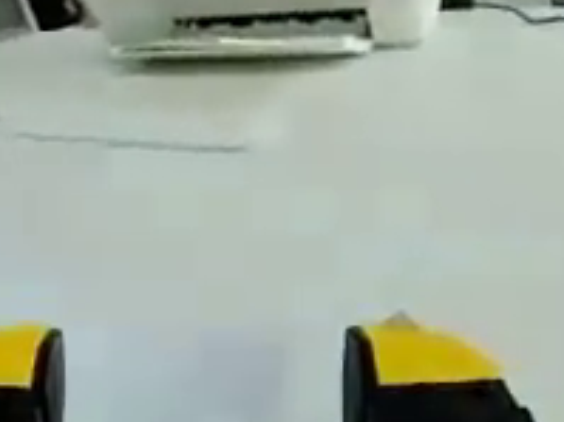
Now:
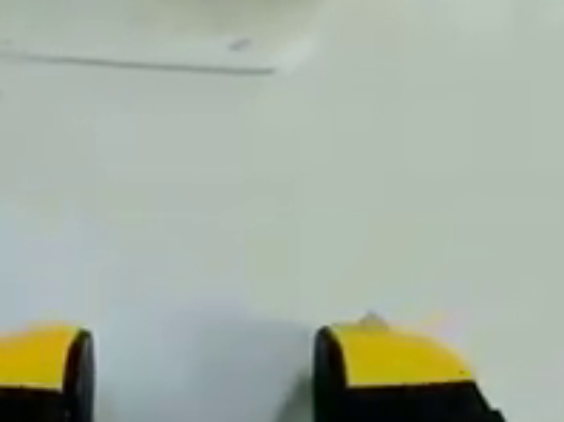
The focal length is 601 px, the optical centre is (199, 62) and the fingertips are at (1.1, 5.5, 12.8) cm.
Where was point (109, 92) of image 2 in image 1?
[90, 166]
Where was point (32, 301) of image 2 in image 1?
[13, 318]
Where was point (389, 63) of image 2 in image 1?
[350, 140]
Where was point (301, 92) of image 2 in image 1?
[276, 165]
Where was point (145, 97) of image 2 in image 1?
[126, 171]
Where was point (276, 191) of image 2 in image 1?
[248, 248]
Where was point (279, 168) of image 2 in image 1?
[251, 229]
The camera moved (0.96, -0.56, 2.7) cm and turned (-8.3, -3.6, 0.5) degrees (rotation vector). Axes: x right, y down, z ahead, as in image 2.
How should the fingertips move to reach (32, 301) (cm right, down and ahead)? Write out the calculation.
Match in image 1: (13, 318)
Lens distortion: too large to triangulate
Depth by eye ≈ 15.4 cm
Right of the camera ≈ -4.7 cm
Down from the camera ≈ 6.7 cm
From the fingertips = (right, down, depth) − fingertips = (-4.7, 6.7, 15.4) − (1.1, 5.5, 12.8) = (-5.8, 1.2, 2.6) cm
Between the fingers? no
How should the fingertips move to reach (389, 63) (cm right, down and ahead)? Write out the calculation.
Match in image 1: (350, 140)
Lens distortion: too large to triangulate
Depth by eye ≈ 29.6 cm
Right of the camera ≈ 9.7 cm
Down from the camera ≈ 0.1 cm
From the fingertips = (right, down, depth) − fingertips = (9.7, 0.1, 29.6) − (1.1, 5.5, 12.8) = (8.6, -5.4, 16.8) cm
Between the fingers? no
